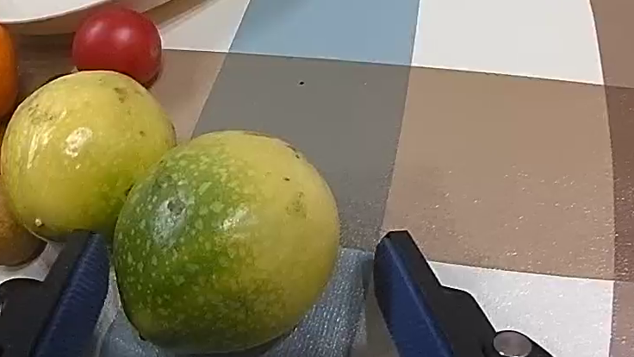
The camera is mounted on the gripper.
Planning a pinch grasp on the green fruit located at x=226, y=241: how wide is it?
45 mm.
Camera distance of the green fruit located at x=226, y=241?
92 mm.
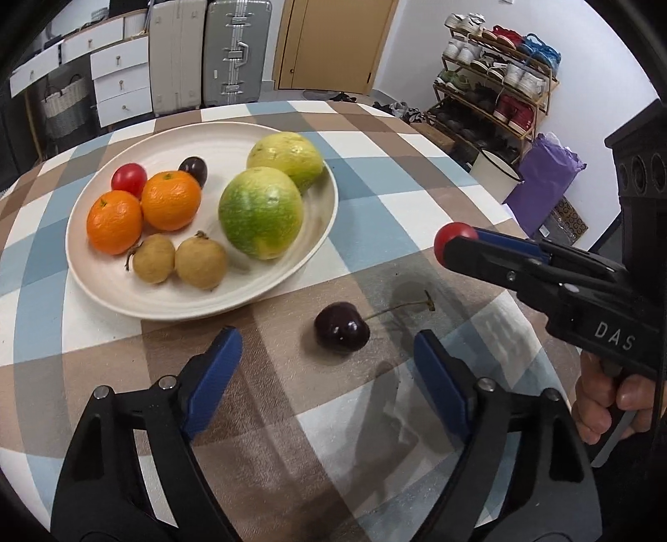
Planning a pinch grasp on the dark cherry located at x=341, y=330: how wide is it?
24 mm.
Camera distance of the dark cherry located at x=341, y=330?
114 mm.
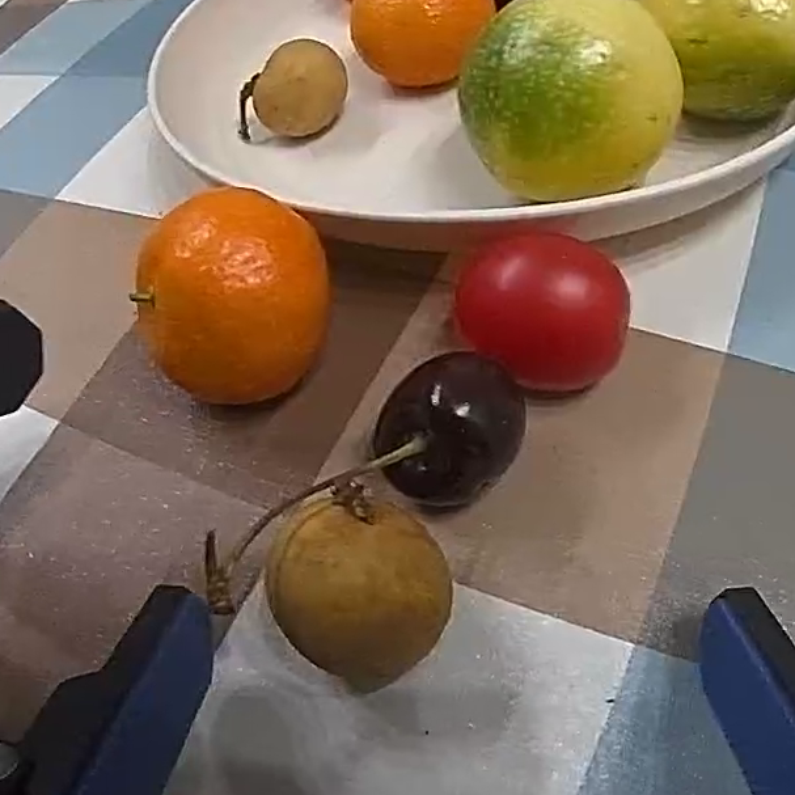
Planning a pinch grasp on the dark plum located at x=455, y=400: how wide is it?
27 mm.
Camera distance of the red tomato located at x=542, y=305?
137 mm.
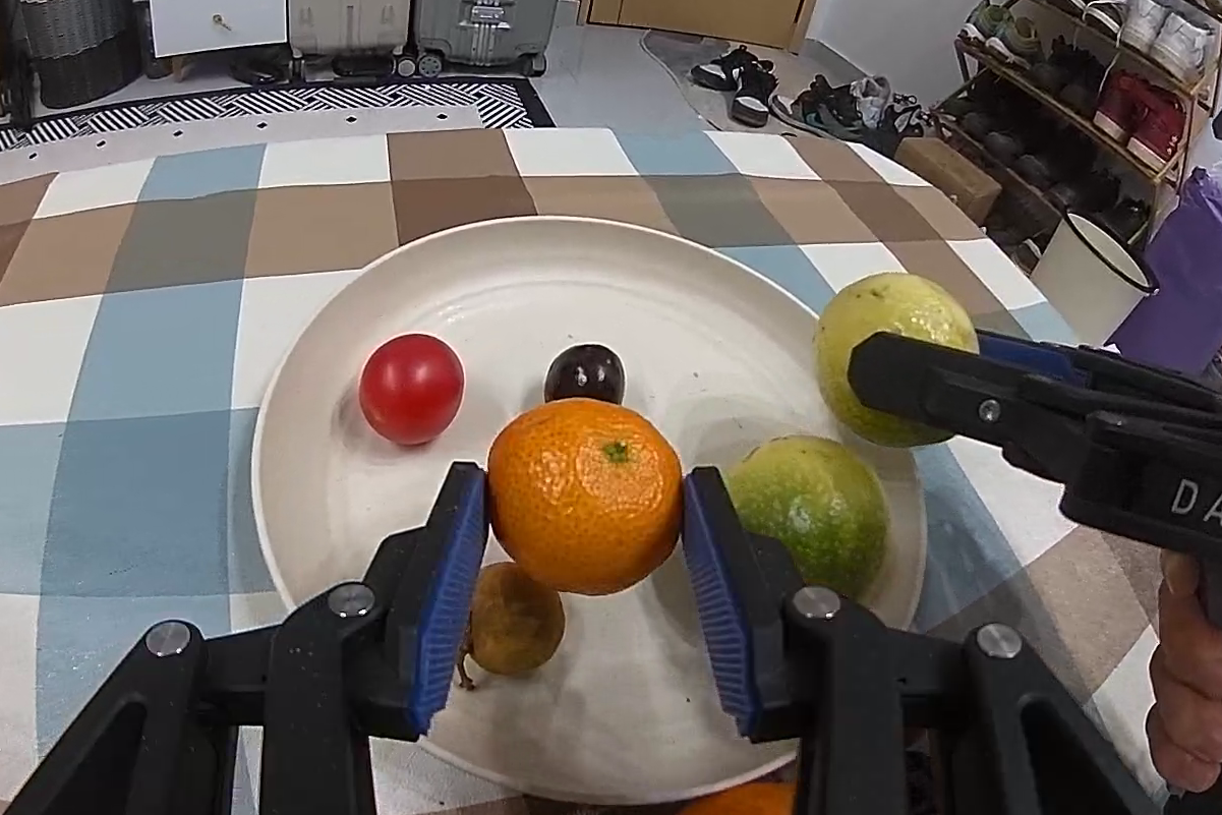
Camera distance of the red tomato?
166 mm.
